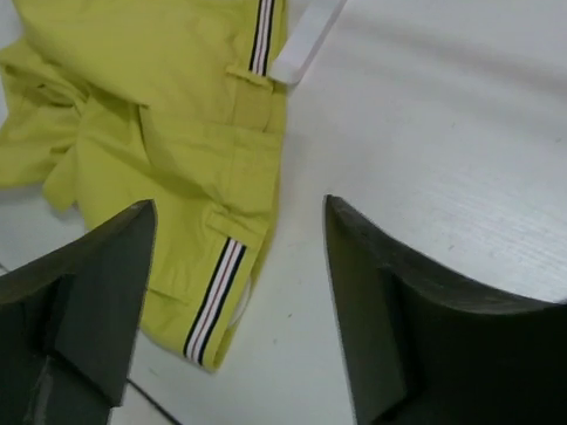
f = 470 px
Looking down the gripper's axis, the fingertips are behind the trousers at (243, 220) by 0.124 metres.
